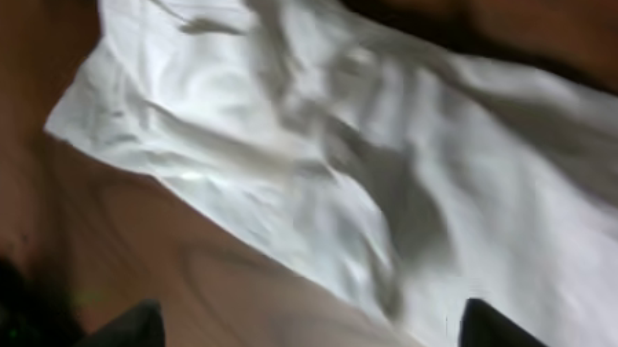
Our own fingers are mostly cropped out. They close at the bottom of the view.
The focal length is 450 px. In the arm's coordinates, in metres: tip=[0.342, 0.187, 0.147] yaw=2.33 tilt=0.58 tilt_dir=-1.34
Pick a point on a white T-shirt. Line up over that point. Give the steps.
White T-shirt: pixel (454, 186)
Going straight down, the gripper lands at: (450, 210)
Error right in the picture ≈ 0.001 m
Error up in the picture ≈ 0.011 m
Picture right, in the arm's axes = (cos(yaw), sin(yaw)) = (cos(2.33), sin(2.33)) = (-0.688, 0.725)
Picture up, in the arm's axes = (-sin(yaw), cos(yaw)) = (-0.725, -0.688)
Move = error right × picture right + error up × picture up = 0.001 × (-0.688, 0.725) + 0.011 × (-0.725, -0.688) = (-0.009, -0.007) m
Target = tip + move = (0.342, 0.187) + (-0.009, -0.007) = (0.333, 0.180) m
Distance to move = √((-0.009)² + (-0.007)²) = 0.011 m
Already lined up (within 0.02 m)? 0.011 < 0.02, so yes
